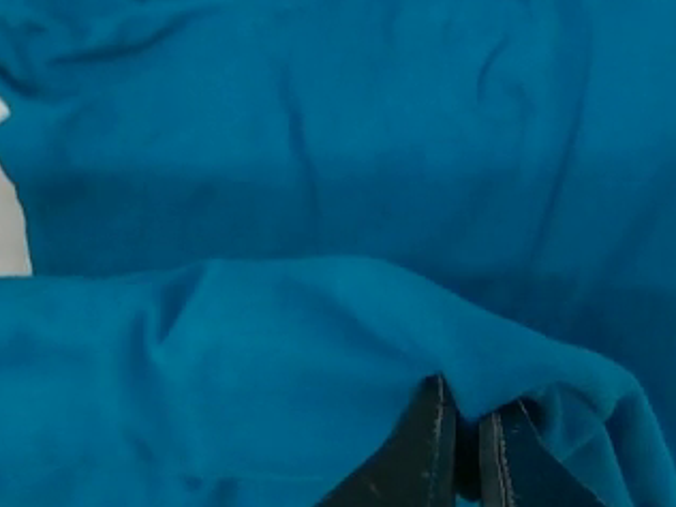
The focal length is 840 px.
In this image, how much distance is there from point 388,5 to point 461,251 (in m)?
0.078

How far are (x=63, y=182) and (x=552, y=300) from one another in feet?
0.559

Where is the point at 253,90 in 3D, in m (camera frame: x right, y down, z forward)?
(-0.026, -0.051, 0.276)

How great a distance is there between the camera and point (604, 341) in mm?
233

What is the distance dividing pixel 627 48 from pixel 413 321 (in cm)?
12.5

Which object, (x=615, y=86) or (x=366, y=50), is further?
(x=366, y=50)

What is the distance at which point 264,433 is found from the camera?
0.182 meters

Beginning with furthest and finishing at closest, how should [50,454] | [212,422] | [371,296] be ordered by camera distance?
[50,454]
[212,422]
[371,296]

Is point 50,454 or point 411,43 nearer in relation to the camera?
point 50,454

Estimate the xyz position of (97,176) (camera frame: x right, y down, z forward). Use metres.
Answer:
(-0.079, -0.025, 0.297)

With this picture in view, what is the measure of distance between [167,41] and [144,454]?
5.58 inches

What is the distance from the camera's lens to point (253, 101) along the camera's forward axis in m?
0.277

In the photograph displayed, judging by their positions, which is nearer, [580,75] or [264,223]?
[580,75]

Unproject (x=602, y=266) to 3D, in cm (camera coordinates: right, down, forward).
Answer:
(7.5, 0.3, 23.3)

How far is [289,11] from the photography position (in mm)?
271

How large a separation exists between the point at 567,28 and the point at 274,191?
103 millimetres

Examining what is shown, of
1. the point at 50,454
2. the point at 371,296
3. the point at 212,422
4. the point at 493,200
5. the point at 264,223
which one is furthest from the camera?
the point at 264,223

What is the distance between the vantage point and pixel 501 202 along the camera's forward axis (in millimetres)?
245

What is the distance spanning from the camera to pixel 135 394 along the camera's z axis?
7.74 inches

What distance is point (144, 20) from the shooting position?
0.938 feet

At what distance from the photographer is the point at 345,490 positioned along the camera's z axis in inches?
3.65

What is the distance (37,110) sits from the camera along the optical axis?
0.302m

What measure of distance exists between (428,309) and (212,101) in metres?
0.153
